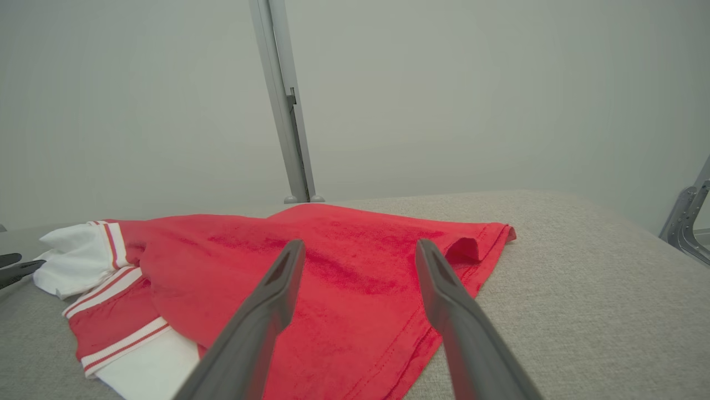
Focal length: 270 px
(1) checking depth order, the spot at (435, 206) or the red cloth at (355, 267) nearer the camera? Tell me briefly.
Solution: Should be the red cloth at (355, 267).
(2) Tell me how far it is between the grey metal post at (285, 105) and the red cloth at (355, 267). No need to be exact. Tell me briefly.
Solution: Around 0.53 m.
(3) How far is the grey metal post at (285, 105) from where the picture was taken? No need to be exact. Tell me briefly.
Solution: Maybe 0.63 m.
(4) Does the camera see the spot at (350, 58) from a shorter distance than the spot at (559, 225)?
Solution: no
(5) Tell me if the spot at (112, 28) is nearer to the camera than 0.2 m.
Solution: no
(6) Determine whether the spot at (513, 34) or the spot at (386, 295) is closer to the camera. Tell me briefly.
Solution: I'd say the spot at (386, 295).
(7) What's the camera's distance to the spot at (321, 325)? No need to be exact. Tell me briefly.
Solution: Estimated at 0.19 m.
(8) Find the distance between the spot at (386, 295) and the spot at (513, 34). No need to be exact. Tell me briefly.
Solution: Estimated: 0.60 m.
